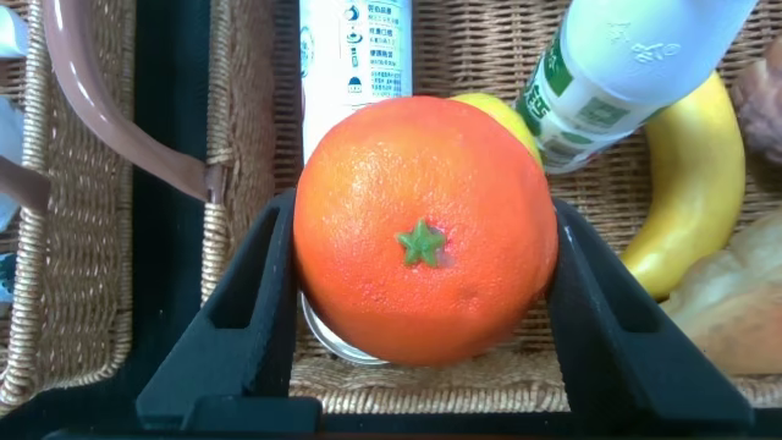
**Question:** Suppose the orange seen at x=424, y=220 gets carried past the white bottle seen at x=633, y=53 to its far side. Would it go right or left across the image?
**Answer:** right

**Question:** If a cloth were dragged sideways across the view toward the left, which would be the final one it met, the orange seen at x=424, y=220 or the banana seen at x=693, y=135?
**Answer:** the orange

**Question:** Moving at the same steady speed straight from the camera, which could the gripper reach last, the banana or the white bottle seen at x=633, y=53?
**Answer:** the banana

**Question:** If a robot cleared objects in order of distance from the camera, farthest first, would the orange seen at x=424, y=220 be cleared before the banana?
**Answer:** no

